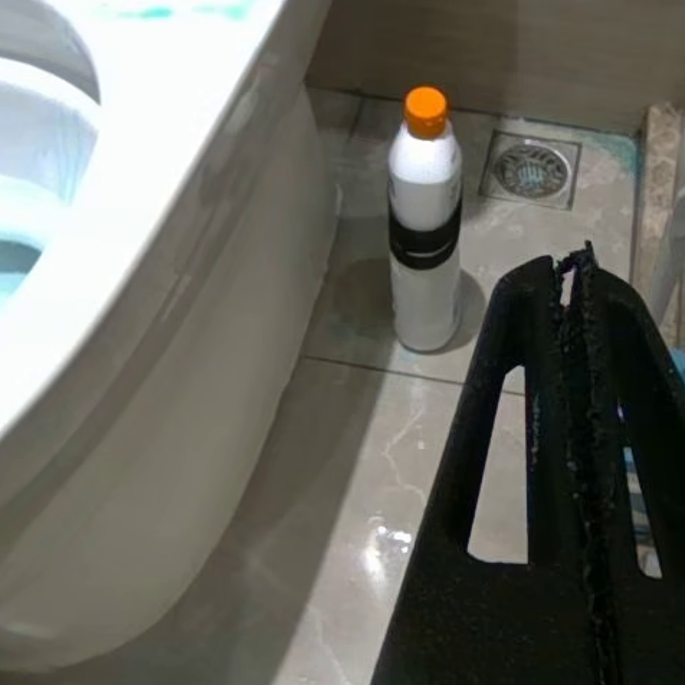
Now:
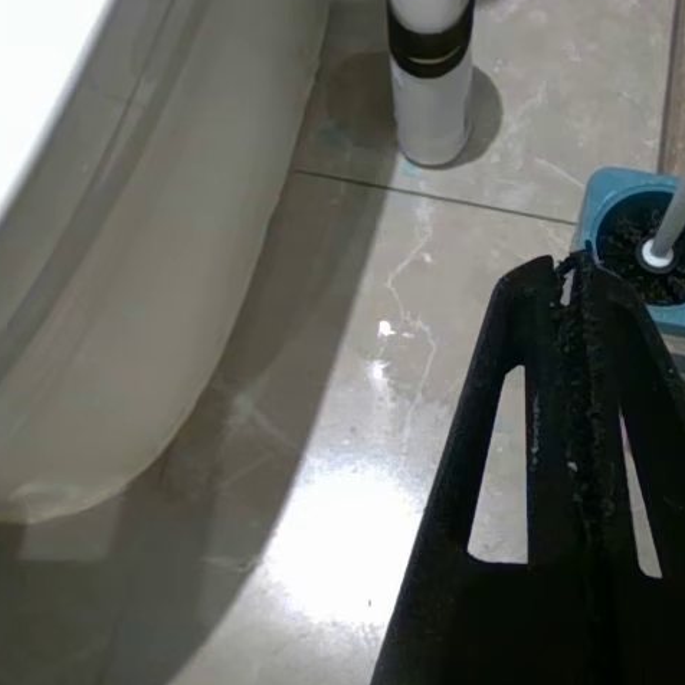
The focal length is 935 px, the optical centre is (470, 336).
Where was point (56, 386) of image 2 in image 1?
[97, 512]
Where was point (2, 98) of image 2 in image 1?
[102, 242]
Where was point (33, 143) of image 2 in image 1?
[124, 273]
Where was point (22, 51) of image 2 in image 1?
[119, 210]
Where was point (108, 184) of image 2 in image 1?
[167, 323]
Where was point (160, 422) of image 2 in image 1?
[176, 571]
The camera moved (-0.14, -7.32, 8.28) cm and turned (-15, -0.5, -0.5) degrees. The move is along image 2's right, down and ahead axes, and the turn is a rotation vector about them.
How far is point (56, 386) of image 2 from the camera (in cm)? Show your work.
Match in image 1: (97, 512)
Lens distortion: small
With the camera's turn undone = (97, 512) rotated by (15, 0.5, 0.5) degrees = (111, 262)
Shift in y = 262 - 386 = -124 px
Pixels from centre = 262 - 336 = -74 px
Depth = (focal length × move down - pixels from centre × move ahead) / shift = (935 × (-7.32) - (-74) × 8.28) / (-124) = (-6844.2 - (-612.72)) / (-124) = -6231.48 / (-124) = 50.3 cm
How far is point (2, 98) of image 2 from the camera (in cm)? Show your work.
Match in image 1: (102, 242)
Lens distortion: small
With the camera's turn undone = (102, 242) rotated by (15, 0.5, 0.5) degrees = (90, -21)
Shift in y = -21 - 98 = -119 px
Pixels from centre = -21 - 336 = -357 px
Depth = (focal length × move down - pixels from centre × move ahead) / shift = (935 × (-7.32) - (-357) × 8.28) / (-119) = (-6844.2 - (-2955.96)) / (-119) = -3888.24 / (-119) = 32.7 cm
